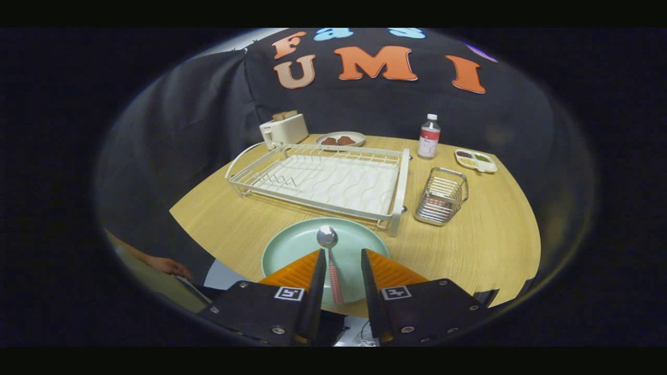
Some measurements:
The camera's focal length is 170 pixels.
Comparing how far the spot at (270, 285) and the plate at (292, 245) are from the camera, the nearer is the spot at (270, 285).
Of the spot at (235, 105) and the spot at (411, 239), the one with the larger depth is the spot at (235, 105).
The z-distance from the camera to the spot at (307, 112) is 77.6 cm.
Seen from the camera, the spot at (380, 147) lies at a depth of 58.7 cm.
